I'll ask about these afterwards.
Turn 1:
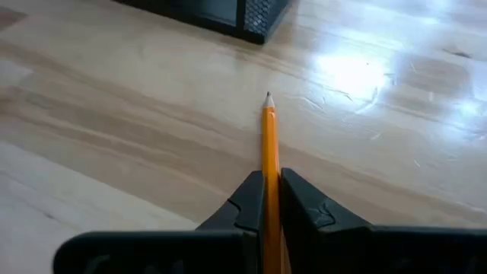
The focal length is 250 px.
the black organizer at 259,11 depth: 164 millimetres
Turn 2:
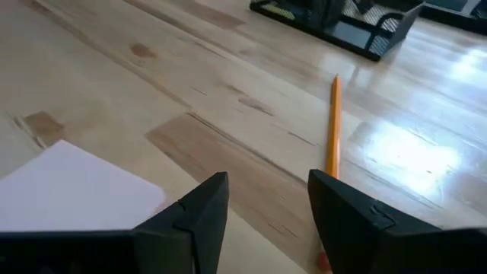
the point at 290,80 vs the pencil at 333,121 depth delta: 39 millimetres
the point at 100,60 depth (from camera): 214 millimetres
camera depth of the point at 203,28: 295 millimetres
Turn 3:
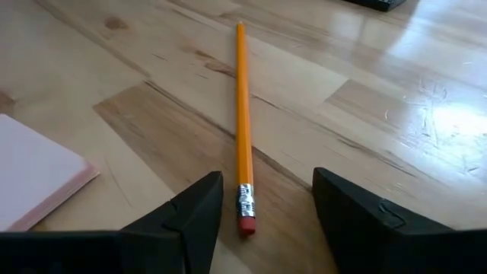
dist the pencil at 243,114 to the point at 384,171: 70 millimetres
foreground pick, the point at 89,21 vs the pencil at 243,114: the pencil at 243,114
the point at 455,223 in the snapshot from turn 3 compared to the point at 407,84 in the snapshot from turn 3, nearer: the point at 455,223 in the snapshot from turn 3
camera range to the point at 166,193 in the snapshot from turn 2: 124 millimetres
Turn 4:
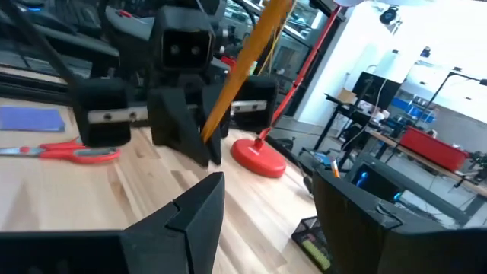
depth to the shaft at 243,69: 110 millimetres
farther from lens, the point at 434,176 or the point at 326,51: the point at 326,51
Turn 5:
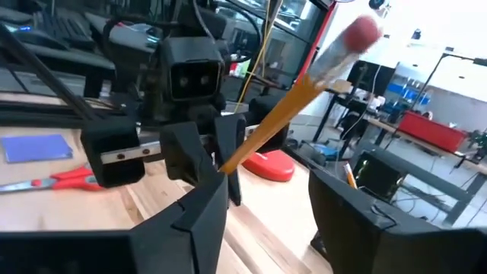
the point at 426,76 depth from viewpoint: 4233 millimetres
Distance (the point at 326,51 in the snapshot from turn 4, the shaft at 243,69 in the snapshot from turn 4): 5483 millimetres
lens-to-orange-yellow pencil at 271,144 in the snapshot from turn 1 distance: 113 millimetres
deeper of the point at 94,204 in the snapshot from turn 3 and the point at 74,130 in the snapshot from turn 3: the point at 74,130 in the snapshot from turn 3
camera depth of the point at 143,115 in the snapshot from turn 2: 168 millimetres
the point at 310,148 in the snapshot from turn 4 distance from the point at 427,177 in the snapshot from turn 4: 1545 millimetres
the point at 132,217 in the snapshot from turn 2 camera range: 110 millimetres
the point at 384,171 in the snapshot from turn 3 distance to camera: 109 millimetres
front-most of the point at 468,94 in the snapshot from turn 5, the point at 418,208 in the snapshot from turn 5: the point at 418,208 in the snapshot from turn 5
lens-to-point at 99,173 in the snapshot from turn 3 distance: 106 millimetres
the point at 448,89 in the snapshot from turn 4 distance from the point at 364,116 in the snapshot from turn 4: 1983 millimetres
